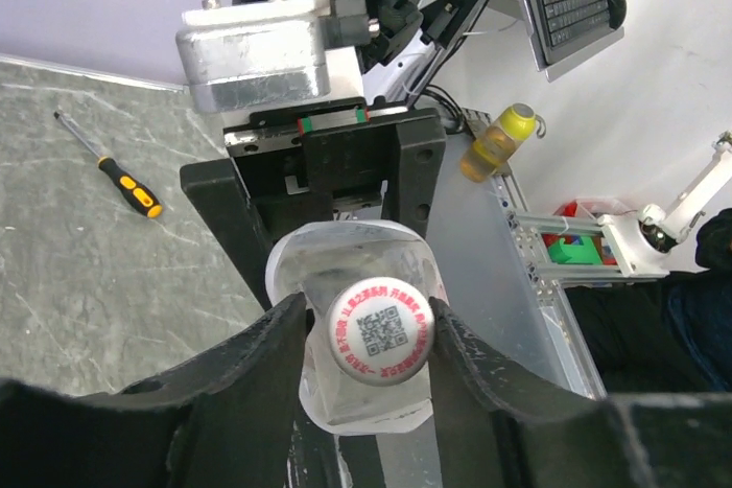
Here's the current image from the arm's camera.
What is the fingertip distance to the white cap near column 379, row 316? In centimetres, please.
2.7 centimeters
